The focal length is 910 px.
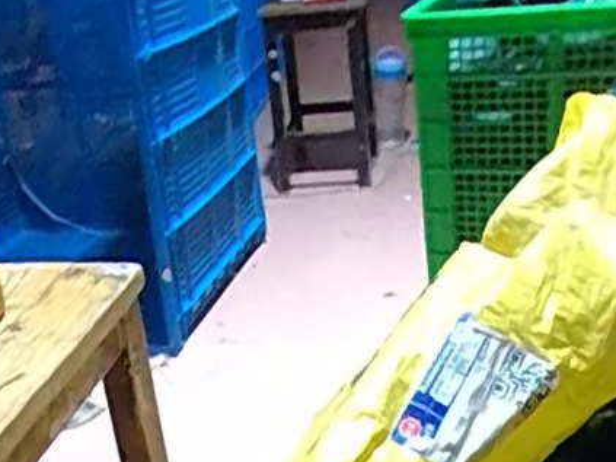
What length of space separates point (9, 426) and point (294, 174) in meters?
1.844

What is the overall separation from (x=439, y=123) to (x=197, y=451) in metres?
0.751

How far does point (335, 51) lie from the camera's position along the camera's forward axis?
2.776 m

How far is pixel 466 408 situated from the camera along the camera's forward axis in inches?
28.42

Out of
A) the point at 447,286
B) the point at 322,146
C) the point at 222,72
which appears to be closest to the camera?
the point at 447,286

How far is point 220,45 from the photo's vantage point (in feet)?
6.040

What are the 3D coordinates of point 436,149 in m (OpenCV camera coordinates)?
(0.204, -0.130, 1.472)

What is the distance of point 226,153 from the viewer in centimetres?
179.3

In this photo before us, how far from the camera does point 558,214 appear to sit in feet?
2.966

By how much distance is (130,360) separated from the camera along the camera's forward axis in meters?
0.778

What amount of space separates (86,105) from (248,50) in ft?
1.296

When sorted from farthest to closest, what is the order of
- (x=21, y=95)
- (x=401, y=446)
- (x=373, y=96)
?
(x=373, y=96), (x=21, y=95), (x=401, y=446)

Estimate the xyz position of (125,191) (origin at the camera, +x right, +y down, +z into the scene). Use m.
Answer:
(-0.400, -0.087, 1.982)

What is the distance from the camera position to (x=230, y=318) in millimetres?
1793

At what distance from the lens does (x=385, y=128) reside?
9.170 ft

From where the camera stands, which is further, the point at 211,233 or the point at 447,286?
the point at 211,233

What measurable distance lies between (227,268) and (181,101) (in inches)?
15.07

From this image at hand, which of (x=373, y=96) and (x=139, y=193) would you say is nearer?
(x=139, y=193)

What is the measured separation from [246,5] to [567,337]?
1.689 metres

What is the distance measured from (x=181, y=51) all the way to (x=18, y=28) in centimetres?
58.6

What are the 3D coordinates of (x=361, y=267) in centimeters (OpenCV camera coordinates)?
(11.3, 7.7, 193.2)

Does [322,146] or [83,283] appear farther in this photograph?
[322,146]

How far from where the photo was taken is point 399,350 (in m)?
0.745
